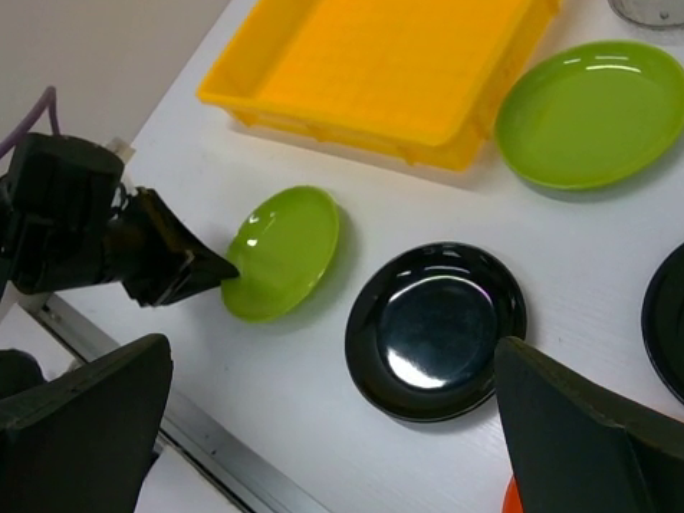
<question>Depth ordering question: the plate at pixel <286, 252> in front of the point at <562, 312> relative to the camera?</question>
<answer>nope</answer>
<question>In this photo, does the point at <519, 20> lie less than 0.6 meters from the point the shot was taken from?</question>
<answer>yep</answer>
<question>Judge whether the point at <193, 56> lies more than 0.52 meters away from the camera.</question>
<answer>yep</answer>
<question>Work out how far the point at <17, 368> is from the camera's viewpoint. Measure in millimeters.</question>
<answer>501</answer>
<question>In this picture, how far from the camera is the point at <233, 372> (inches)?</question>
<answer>21.2</answer>
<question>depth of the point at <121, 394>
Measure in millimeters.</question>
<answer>118</answer>
